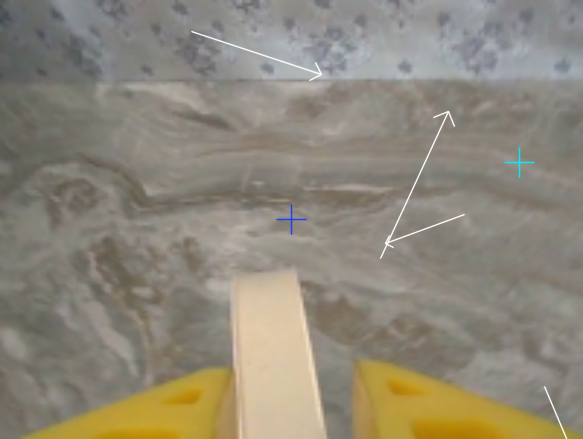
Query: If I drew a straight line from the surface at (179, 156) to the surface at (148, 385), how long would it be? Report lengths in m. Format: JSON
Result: {"answer_m": 0.184}
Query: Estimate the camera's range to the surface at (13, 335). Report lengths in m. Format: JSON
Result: {"answer_m": 0.393}
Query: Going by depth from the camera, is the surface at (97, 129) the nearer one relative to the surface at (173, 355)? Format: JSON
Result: {"answer": false}
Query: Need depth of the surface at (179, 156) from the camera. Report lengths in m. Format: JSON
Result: {"answer_m": 0.453}
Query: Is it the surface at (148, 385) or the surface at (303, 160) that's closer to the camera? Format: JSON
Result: {"answer": "surface at (148, 385)"}
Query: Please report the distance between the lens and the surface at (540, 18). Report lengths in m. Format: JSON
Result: {"answer_m": 0.378}
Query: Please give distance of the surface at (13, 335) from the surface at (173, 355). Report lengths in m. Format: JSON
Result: {"answer_m": 0.124}
